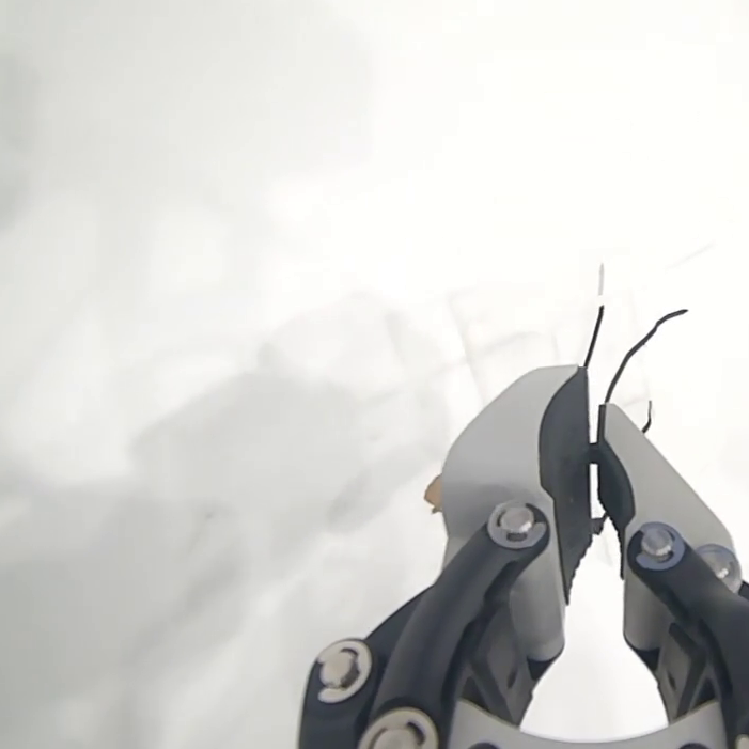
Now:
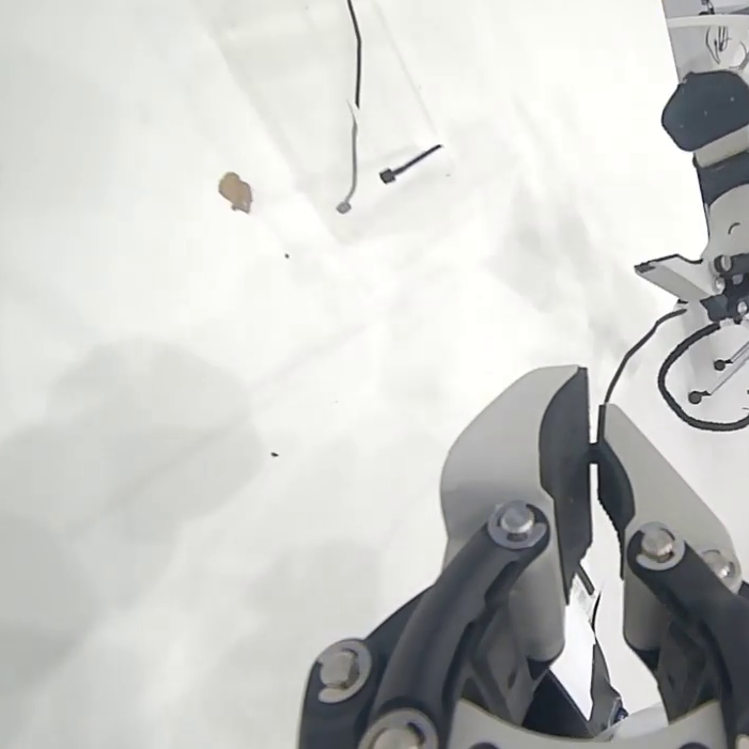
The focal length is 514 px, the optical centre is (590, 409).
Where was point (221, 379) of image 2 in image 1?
hidden
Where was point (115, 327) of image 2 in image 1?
[295, 663]
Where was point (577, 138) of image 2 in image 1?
out of view
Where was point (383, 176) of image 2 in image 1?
hidden
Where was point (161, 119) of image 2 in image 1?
[390, 442]
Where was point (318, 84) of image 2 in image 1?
[546, 367]
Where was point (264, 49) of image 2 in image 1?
[504, 345]
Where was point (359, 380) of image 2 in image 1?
hidden
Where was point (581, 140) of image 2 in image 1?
out of view
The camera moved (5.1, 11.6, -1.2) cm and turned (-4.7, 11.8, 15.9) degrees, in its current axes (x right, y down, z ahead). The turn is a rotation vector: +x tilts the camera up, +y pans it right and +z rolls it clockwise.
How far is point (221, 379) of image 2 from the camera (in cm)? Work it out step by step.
Same point in image 1: hidden, so can't triangulate
Depth ~ 17.6 cm
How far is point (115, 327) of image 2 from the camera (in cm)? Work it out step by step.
Same point in image 1: (295, 663)
Lens distortion: too large to triangulate
Depth ~ 15.0 cm
